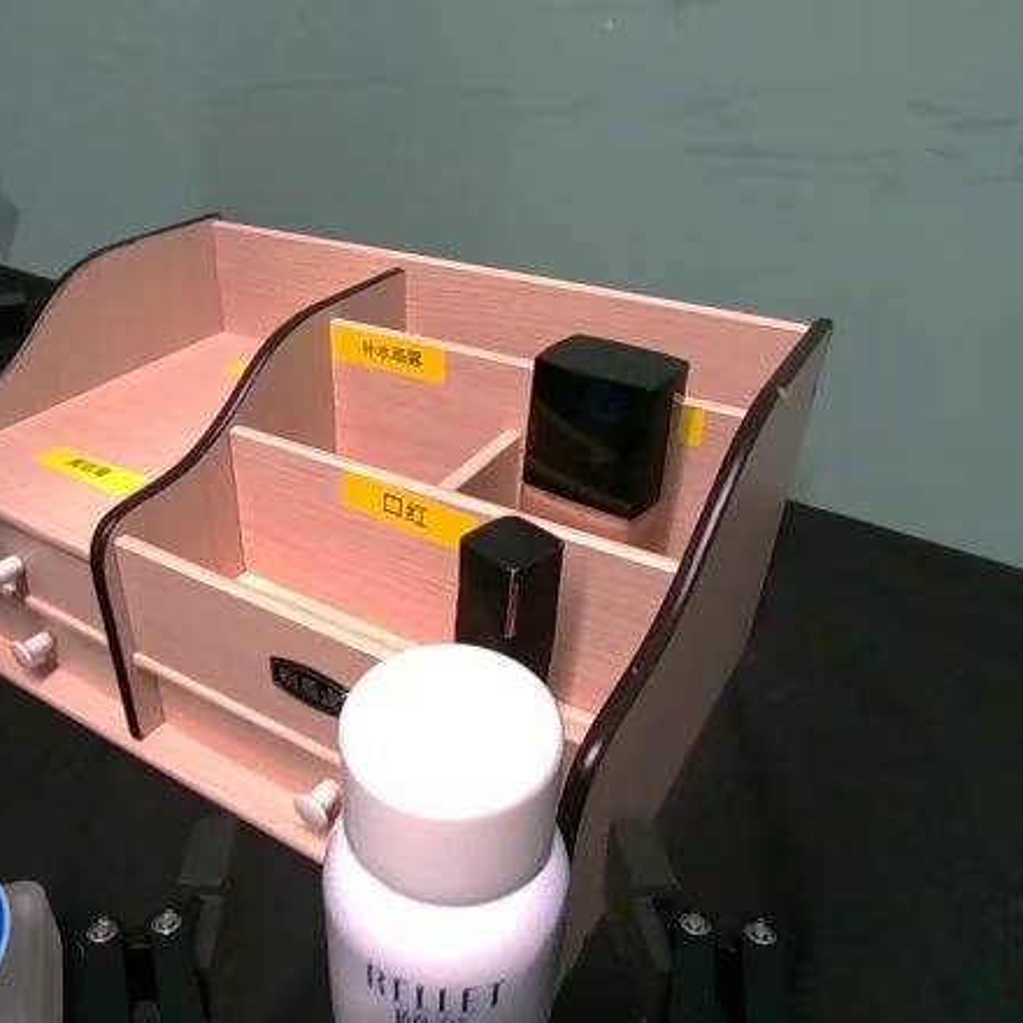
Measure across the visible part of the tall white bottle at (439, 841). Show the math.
True span ≈ 3.9 cm
Edge pixels: (331, 841), (561, 841)
Apparent span = 561 − 331 = 230 px
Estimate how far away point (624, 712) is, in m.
0.206
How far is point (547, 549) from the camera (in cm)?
21.9
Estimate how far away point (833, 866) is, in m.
0.284
